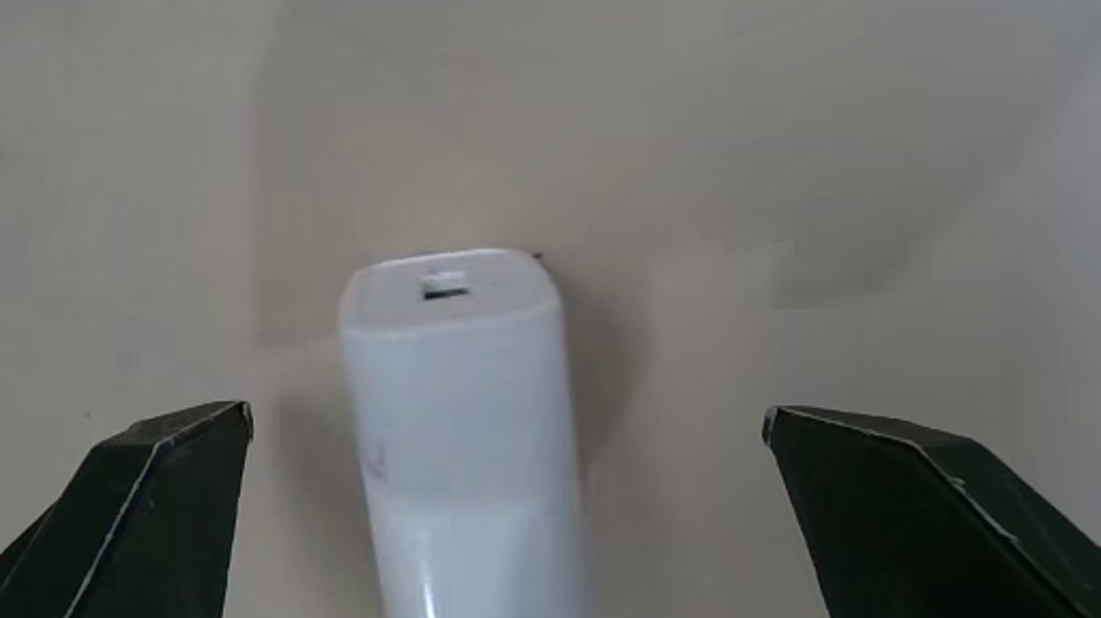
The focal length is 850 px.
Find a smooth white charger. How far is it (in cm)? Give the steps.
Pixel: (464, 483)
Edges: (368, 512), (581, 491)
Size in pixels = √((581 - 368)² + (512 - 491)²) = 214 px
True size ≈ 2.6 cm
Distance from the camera = focal length · true size / size in pixels = 850 · 2.6 / 214 = 10.3 cm
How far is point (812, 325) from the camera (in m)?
0.13
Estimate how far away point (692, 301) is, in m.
0.12
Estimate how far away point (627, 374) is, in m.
0.13
